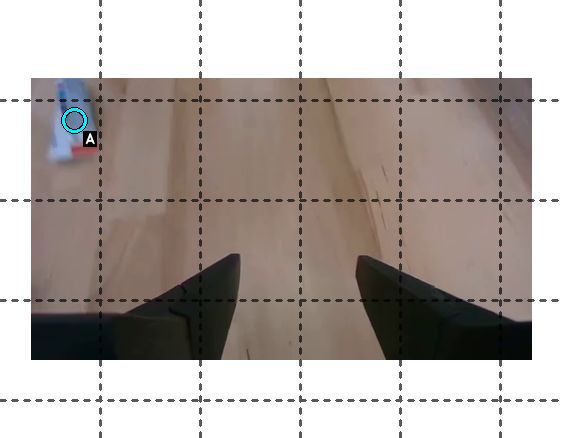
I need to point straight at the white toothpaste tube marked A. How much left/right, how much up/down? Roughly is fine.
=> left 179 millimetres and up 60 millimetres
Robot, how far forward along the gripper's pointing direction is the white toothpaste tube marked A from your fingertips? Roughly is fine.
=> around 127 millimetres
